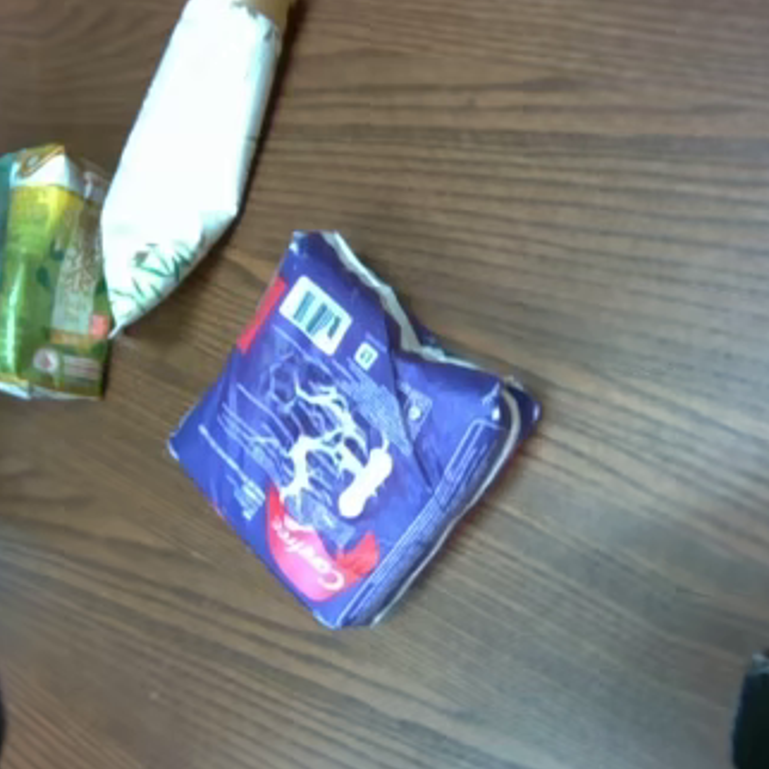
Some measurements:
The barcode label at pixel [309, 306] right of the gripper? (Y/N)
N
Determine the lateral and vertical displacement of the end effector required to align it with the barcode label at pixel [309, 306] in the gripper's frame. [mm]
24 mm left, 27 mm down
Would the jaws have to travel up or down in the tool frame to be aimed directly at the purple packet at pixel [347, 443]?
down
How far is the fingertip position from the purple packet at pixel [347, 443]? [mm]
220 mm
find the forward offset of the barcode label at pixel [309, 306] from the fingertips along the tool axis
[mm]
244 mm
